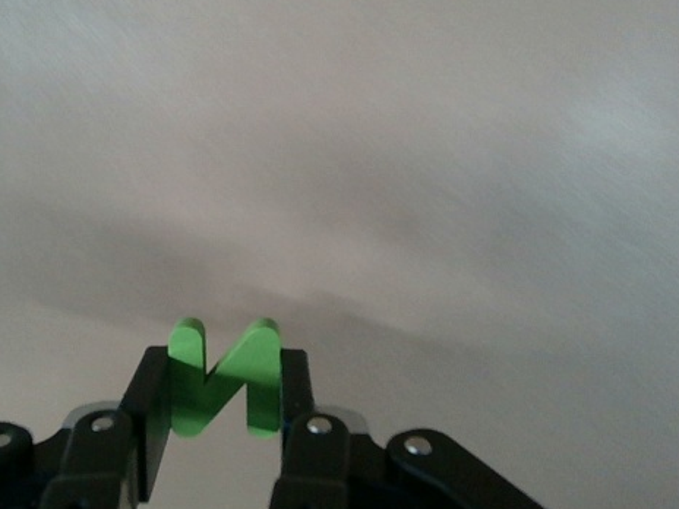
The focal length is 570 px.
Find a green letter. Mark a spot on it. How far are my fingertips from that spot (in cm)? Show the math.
Where the fingertips would meet: pixel (225, 397), depth ≈ 16.4 cm
Green letter: pixel (223, 379), depth ≈ 14.7 cm
Ahead = object depth − fingertip depth = 14.7 − 16.4 = -1.7 cm
Right of the fingertips ≈ 0.1 cm
Down from the fingertips ≈ -1.1 cm
Total distance = √(ahead² + right² + down²) = √((-1.7)² + 0.1² + (-1.1)²) = 2.0 cm
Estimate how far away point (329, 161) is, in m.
0.195
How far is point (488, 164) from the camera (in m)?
0.193
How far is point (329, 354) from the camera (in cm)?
20.4
